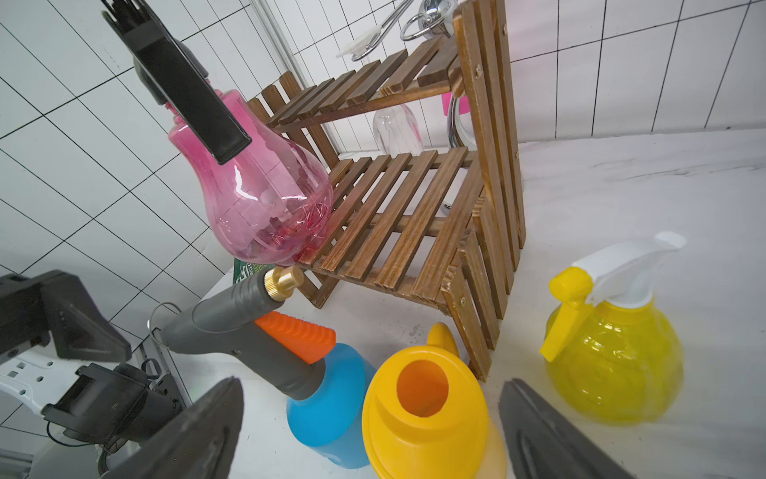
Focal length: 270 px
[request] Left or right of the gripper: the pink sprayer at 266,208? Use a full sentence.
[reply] With respect to the fingers, the pink sprayer at 266,208 is located on the left.
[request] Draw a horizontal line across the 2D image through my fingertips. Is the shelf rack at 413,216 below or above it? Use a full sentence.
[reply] In the 2D image, the shelf rack at 413,216 is above the fingertips.
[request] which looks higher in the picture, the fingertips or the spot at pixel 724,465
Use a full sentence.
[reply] In the picture, the fingertips appear higher than the spot at pixel 724,465.
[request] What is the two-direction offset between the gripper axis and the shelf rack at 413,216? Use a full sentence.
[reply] Aligning the claw with the shelf rack at 413,216 in the gripper's own frame takes 4.3 cm to the right and 2.5 cm down.
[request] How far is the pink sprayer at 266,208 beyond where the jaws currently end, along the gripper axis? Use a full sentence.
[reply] The fingertips would draw even with the pink sprayer at 266,208 after a forward move of 19.2 cm.
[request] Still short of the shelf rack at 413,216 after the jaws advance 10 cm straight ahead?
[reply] Yes.
